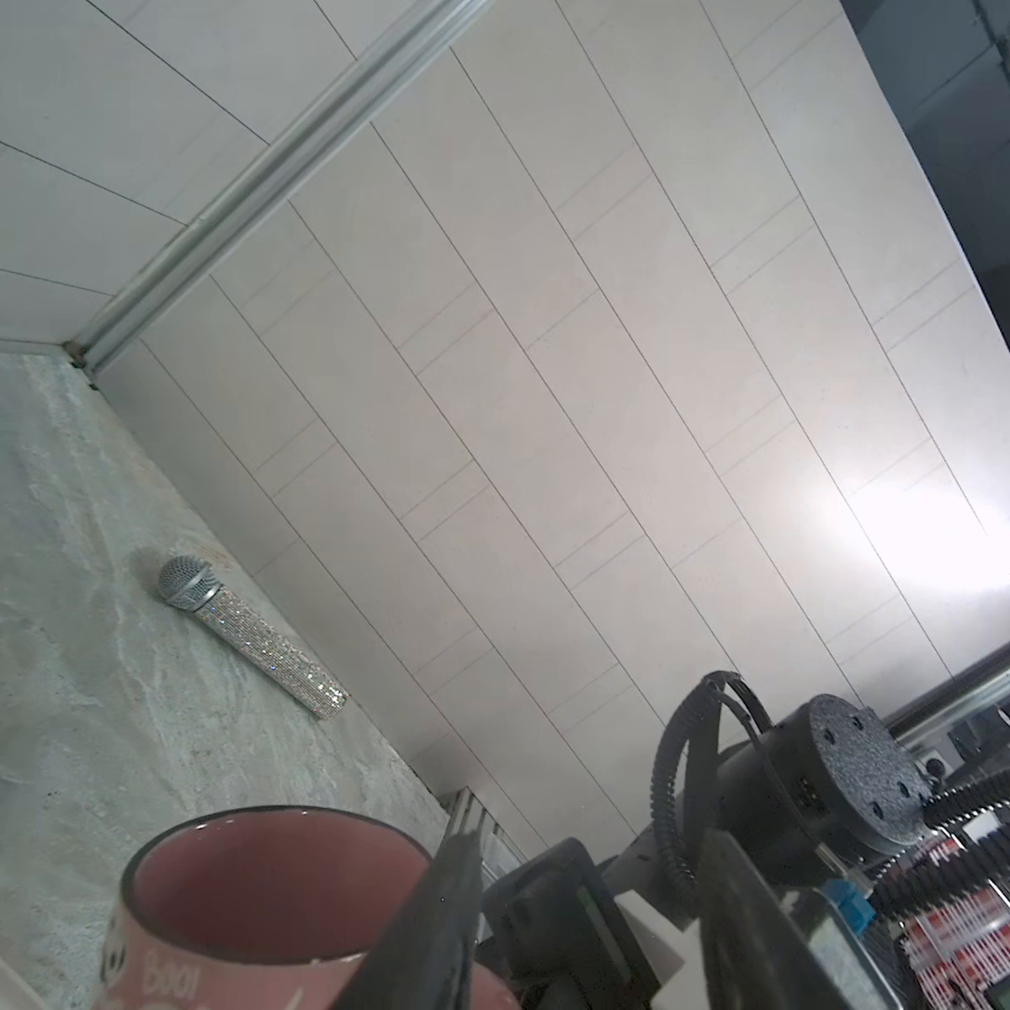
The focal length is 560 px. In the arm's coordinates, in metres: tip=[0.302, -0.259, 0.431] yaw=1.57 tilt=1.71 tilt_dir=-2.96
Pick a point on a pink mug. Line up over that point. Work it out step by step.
Pink mug: at (258, 902)
Going straight down, the gripper lands: left of the picture
Error right in the picture: about -0.003 m
Error up in the picture: about 0.076 m
Picture right, in the arm's axes = (cos(yaw), sin(yaw)) = (cos(1.57), sin(1.57)) = (0.001, 1.000)
Picture up, in the arm's axes = (-sin(yaw), cos(yaw)) = (-1.000, 0.001)
Move = error right * picture right + error up * picture up = -0.003 * (0.001, 1.000) + 0.076 * (-1.000, 0.001) = (-0.076, -0.003) m
Target = tip + move = (0.302, -0.259) + (-0.076, -0.003) = (0.226, -0.262) m
Length of the move = sqrt((-0.076)^2 + (-0.003)^2) = 0.076 m
Lined up before the move (within 0.02 m)? 0.076 >= 0.02, so no
